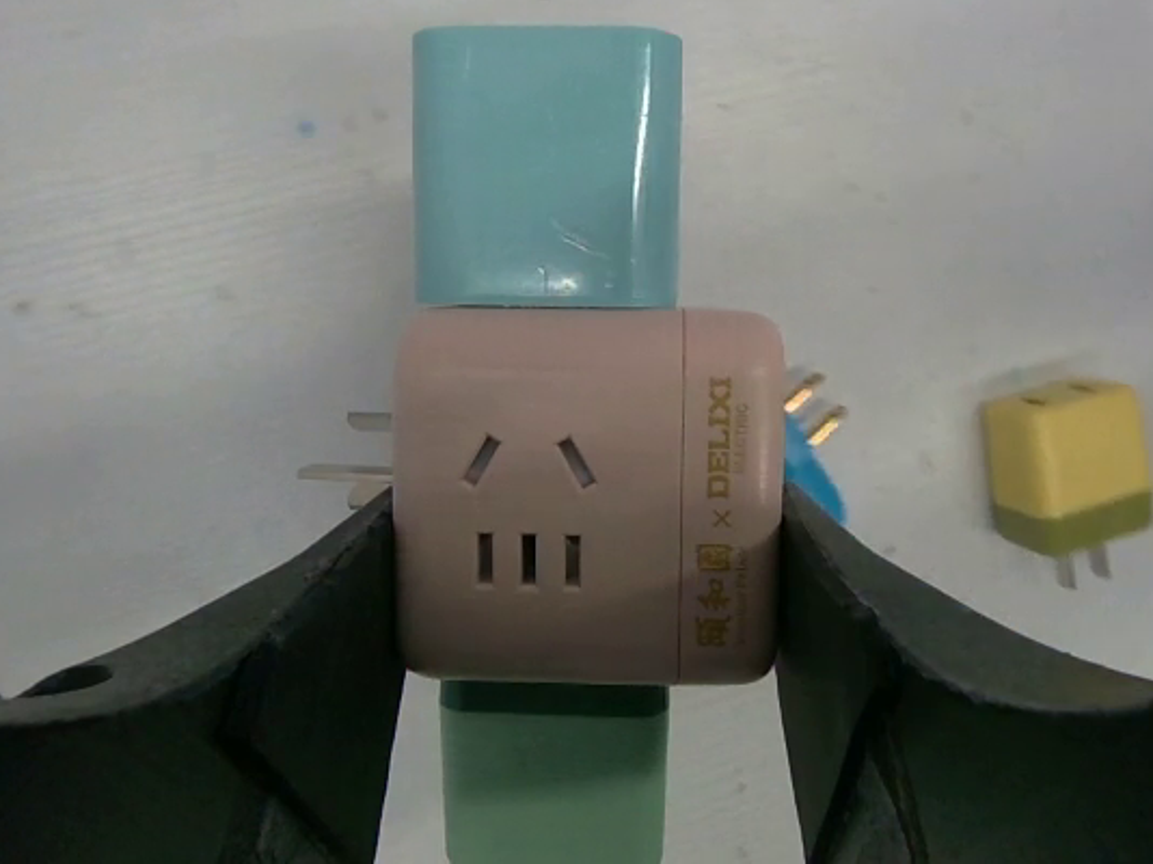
<question>Hey, how wide's the teal rounded plastic plug at (547, 160)?</question>
<answer>Just about 40 mm.</answer>
<question>Distance between the green plastic plug at (549, 778) and the teal rounded plastic plug at (547, 160) please</question>
<answer>~102 mm</answer>
<question>Of the two, the pink plastic cube socket and the green plastic plug at (549, 778), which is closest to the camera?</question>
<answer>The pink plastic cube socket.</answer>
<question>distance from camera to the teal rounded plastic plug at (547, 160)?</question>
<answer>It's 125 mm away.</answer>
